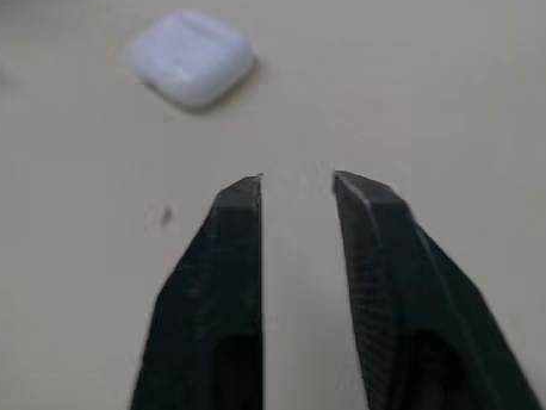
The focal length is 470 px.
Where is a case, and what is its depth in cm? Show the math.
Position in the image: (190, 57)
Edge pixels: (156, 90), (225, 22)
Size in the image = sqrt((225 - 156)^2 + (90 - 22)^2) = 97 px
Real size: about 4.6 cm
Distance from the camera = focal length * real size / size in the image = 470 * 4.6 / 97 = 22.3 cm
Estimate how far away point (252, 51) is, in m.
0.22
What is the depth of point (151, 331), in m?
0.06
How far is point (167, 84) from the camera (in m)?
0.21
